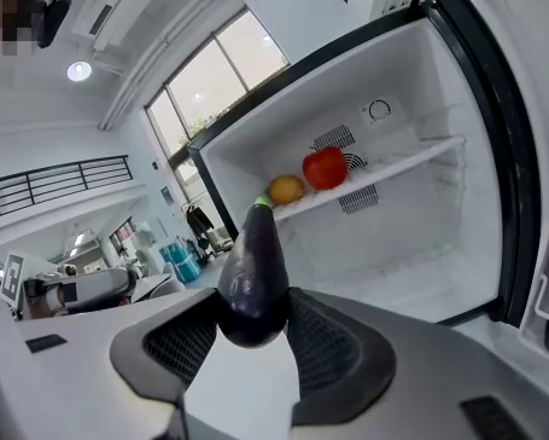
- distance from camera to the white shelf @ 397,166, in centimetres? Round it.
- 22 centimetres
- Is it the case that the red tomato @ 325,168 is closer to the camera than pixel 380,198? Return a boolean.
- True
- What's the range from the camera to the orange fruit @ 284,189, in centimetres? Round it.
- 35 centimetres
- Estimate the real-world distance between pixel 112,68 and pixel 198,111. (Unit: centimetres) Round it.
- 230 centimetres
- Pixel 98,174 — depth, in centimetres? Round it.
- 291 centimetres
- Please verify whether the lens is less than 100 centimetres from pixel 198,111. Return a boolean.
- False
